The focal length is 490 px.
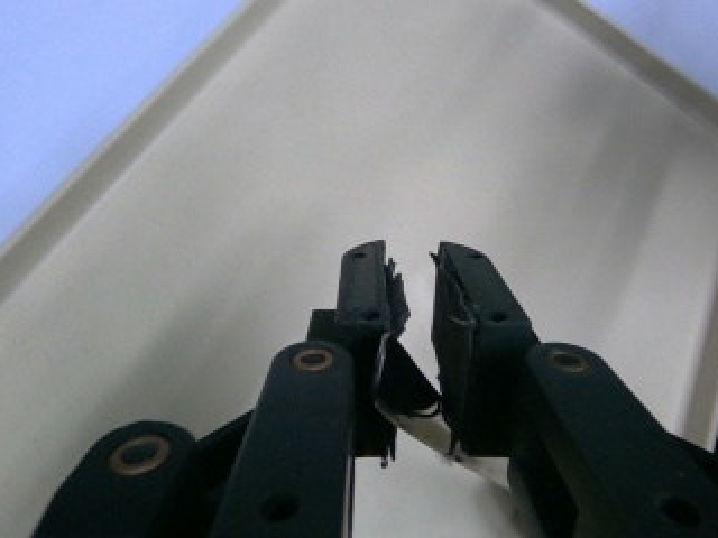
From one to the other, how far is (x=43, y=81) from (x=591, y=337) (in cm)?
24.7

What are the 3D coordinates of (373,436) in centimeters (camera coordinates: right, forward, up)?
(0.2, 8.2, -2.8)

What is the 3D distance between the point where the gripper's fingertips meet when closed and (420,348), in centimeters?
8.3

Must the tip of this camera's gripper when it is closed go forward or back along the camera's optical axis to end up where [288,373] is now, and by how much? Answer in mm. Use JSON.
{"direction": "back", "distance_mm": 44}

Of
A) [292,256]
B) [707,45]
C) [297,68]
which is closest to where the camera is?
[292,256]

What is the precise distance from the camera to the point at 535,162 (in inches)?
9.32

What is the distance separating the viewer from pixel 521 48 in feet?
0.85

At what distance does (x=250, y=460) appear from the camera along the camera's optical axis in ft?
0.18

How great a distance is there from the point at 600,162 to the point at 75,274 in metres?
0.24

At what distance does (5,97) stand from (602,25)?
0.29 meters

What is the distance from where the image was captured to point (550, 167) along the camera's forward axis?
0.24m

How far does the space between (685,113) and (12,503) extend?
35.7 centimetres

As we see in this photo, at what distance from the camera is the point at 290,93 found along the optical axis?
0.693 ft

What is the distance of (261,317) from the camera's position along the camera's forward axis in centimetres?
17.9

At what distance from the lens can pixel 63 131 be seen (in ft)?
0.60

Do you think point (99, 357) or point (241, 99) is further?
point (241, 99)

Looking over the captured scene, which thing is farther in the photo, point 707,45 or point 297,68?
point 707,45

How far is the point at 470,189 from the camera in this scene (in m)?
0.22

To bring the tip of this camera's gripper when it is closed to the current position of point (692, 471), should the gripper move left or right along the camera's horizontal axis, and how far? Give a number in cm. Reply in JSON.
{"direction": "right", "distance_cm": 2.4}

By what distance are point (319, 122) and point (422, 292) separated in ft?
0.28

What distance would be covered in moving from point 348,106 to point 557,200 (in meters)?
0.11

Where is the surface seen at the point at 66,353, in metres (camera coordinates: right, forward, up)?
(-0.095, 0.158, -0.027)

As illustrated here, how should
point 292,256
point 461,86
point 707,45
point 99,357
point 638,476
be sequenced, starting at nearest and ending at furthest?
point 638,476 < point 99,357 < point 292,256 < point 461,86 < point 707,45

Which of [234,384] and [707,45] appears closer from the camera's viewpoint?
[234,384]

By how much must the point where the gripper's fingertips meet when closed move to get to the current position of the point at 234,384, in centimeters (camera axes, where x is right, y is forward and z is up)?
(-5.4, 5.6, -3.2)

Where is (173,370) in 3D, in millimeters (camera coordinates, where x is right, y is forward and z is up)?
(-63, 166, -35)

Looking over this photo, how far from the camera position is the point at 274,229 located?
0.626ft
